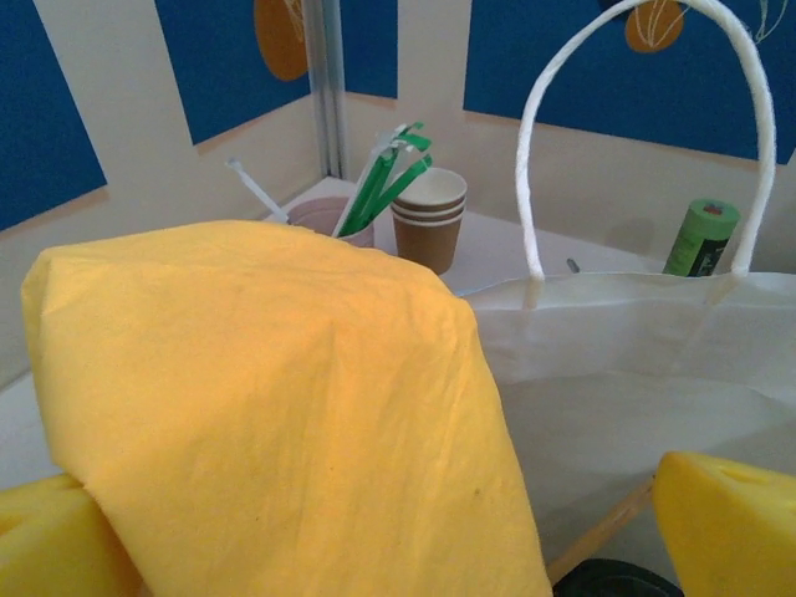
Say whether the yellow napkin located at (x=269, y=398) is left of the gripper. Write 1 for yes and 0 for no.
1
